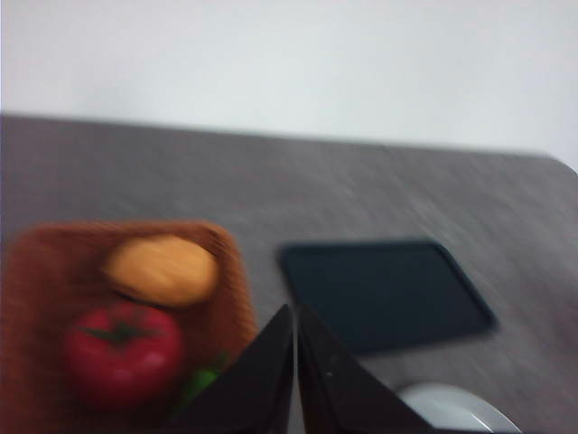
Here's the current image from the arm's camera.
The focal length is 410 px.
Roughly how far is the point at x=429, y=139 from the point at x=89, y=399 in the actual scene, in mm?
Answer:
809 mm
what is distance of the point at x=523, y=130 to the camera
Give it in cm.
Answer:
98.4 cm
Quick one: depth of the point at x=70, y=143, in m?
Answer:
0.584 m
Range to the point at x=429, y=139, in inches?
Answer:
35.6 in
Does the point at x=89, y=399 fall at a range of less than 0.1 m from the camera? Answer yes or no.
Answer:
No
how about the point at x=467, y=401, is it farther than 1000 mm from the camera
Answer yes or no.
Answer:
No
